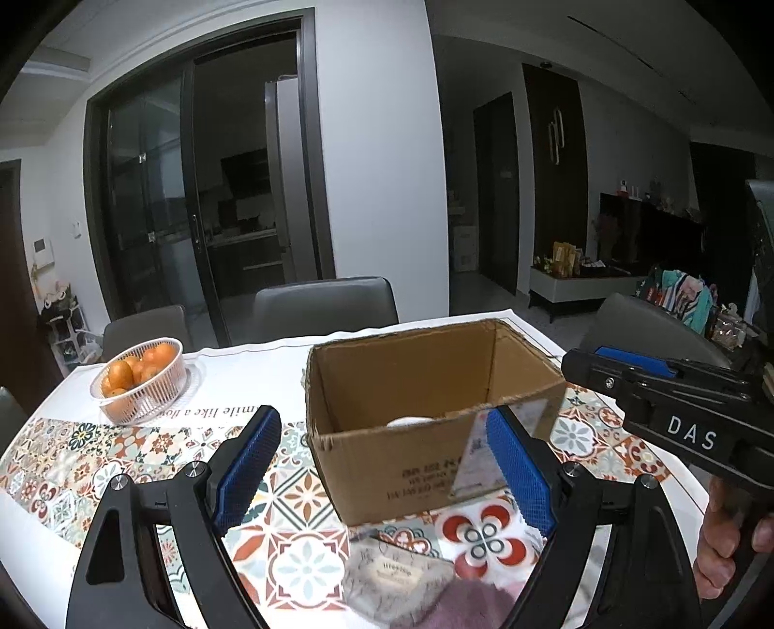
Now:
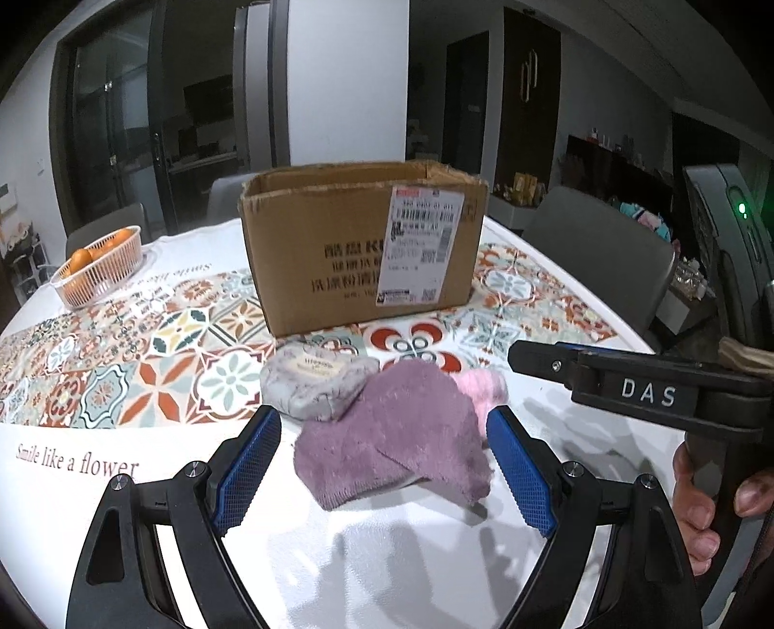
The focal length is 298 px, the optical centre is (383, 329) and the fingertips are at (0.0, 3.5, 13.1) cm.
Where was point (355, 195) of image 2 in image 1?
[437, 427]
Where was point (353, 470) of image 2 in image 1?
out of view
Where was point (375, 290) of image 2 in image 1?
[448, 489]
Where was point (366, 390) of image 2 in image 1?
[443, 600]
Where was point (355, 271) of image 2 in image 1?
[431, 481]
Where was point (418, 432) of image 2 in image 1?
out of view
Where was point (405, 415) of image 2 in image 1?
out of view
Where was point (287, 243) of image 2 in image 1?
[363, 471]
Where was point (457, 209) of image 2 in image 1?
[539, 412]
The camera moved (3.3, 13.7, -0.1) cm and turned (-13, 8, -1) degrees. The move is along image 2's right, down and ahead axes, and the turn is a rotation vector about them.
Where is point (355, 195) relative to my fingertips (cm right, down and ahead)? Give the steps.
Match in image 1: (437, 427)
Lens distortion: too large to triangulate
Depth ≈ 23.2 cm
Right of the camera ≈ -2.3 cm
Down from the camera ≈ -11.2 cm
Offset = (right, down, depth) − fingertips = (-2.3, -11.2, 23.2) − (0.0, 3.5, 13.1) = (-2.3, -14.7, 10.1) cm
Would closing now pinch that exact spot? no
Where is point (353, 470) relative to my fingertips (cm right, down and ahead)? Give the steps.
Match in image 1: out of view, so can't triangulate
Depth ≈ 16.9 cm
Right of the camera ≈ -1.8 cm
Down from the camera ≈ 8.7 cm
Offset = (right, down, depth) − fingertips = (-1.8, 8.7, 16.9) − (0.0, 3.5, 13.1) = (-1.8, 5.2, 3.8) cm
Would closing now pinch that exact spot? no
